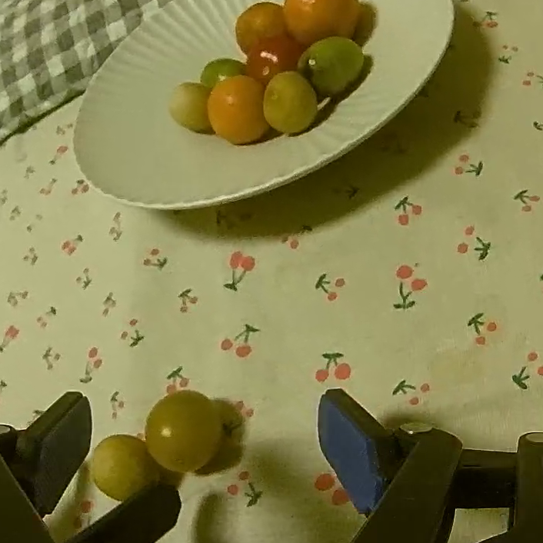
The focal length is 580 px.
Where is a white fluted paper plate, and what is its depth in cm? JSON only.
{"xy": [134, 154], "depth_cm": 28.8}
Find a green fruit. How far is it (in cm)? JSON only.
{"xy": [330, 64], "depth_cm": 24.7}
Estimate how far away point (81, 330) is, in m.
0.283
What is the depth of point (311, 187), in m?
0.249
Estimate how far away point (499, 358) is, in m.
0.166
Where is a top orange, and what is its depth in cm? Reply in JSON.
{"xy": [321, 5], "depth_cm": 25.9}
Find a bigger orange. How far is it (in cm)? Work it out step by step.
Location: (236, 102)
Endpoints: (232, 77), (240, 144)
Apparent size = √((240 - 232)² + (144 - 77)²) = 67 px
Real size ≈ 3.3 cm
Depth = focal length · real size / apparent size = 580 · 3.3 / 67 = 28.6 cm
